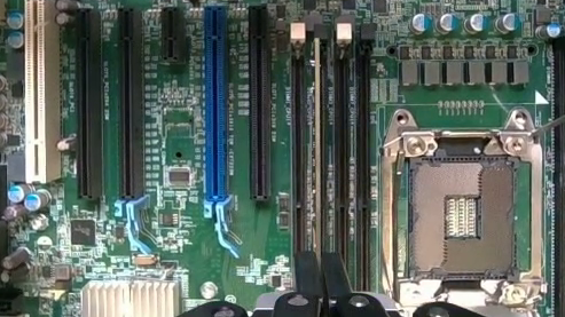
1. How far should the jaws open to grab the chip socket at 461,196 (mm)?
49 mm.
